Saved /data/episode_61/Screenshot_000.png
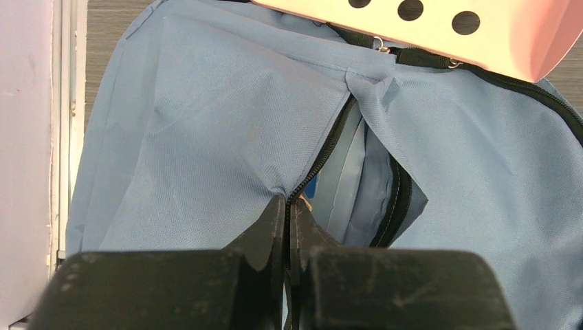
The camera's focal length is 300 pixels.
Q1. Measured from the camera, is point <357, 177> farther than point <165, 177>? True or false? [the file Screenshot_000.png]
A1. true

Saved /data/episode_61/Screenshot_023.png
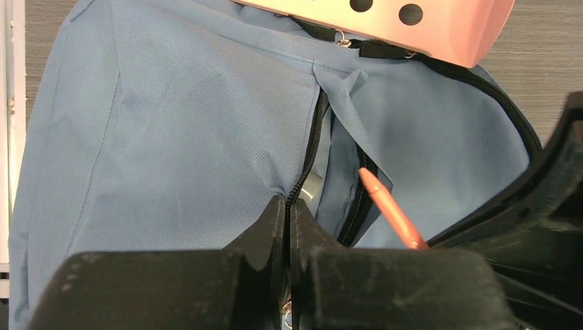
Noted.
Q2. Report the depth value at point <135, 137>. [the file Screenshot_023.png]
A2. Looks like 8.9 inches.

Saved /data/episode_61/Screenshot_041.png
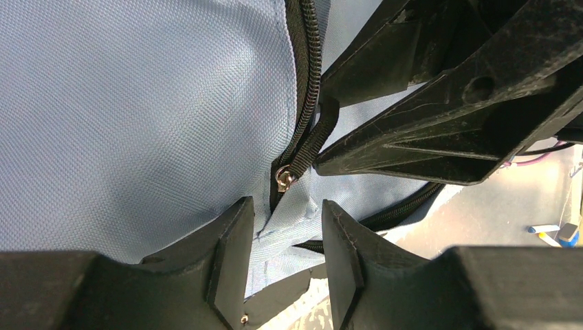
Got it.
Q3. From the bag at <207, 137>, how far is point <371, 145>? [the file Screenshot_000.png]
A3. 5.1 inches

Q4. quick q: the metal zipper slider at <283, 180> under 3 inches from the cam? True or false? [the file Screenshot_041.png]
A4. false

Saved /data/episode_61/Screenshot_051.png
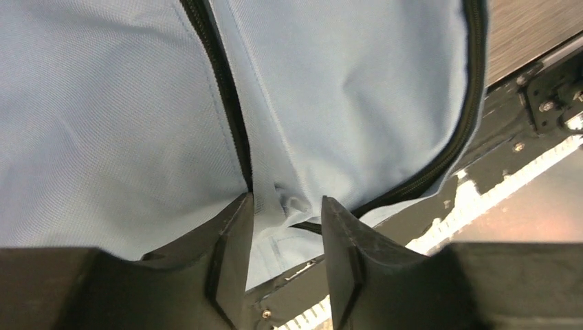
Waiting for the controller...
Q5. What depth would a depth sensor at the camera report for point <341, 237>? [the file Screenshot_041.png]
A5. Looks like 3.6 inches.

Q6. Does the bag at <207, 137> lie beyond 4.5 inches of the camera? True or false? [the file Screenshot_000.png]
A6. true

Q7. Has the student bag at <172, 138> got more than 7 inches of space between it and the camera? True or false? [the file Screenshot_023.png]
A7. true

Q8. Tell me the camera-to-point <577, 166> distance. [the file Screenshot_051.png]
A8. I'd say 15.2 inches.

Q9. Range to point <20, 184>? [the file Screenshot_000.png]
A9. Approximately 14.0 inches.

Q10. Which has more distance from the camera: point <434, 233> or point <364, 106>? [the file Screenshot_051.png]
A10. Point <434, 233>, it's more distant.

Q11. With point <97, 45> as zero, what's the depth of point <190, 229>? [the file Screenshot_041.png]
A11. Something like 1.3 inches.

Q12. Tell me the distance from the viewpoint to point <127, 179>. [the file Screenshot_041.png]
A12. Looks like 4.2 inches.

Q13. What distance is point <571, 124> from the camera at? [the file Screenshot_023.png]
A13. Around 4.2 inches.

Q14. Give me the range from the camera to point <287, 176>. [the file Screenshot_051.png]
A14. The camera is 8.0 inches from point <287, 176>.

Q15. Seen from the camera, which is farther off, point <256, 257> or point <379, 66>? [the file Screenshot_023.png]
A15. That's point <379, 66>.

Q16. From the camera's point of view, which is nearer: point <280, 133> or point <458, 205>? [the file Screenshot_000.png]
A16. Pretty sure it's point <280, 133>.

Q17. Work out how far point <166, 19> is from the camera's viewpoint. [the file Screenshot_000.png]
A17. 8.9 inches from the camera.

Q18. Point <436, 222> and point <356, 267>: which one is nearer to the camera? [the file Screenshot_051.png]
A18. The nearer one is point <356, 267>.

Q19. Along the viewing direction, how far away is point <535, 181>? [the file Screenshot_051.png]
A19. That's 14.7 inches.

